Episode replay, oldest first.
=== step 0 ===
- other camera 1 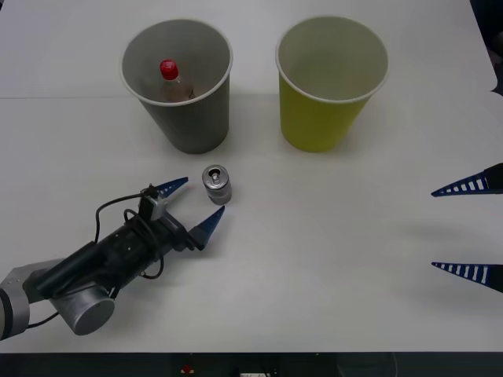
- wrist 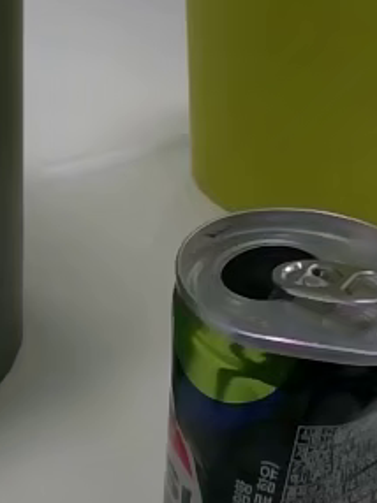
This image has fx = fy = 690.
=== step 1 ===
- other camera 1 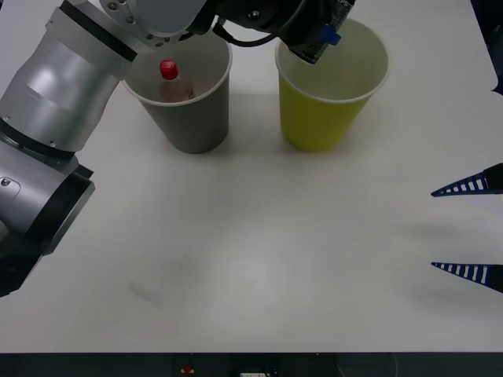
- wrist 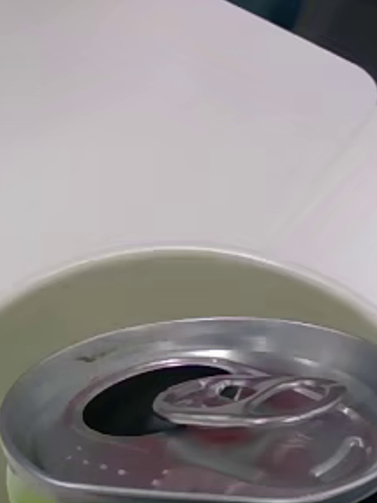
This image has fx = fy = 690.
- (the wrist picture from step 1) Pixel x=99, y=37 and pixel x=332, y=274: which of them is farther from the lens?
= pixel x=99, y=37
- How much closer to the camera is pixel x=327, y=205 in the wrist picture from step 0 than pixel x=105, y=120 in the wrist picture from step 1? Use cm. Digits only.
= 27.8
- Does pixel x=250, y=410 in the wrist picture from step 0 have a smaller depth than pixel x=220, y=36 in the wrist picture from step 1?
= yes
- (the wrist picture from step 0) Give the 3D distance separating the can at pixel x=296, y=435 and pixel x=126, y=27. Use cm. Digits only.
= 62.4
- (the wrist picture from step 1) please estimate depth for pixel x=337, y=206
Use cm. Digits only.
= 57.8
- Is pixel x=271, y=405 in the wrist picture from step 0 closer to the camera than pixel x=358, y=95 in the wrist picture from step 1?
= yes
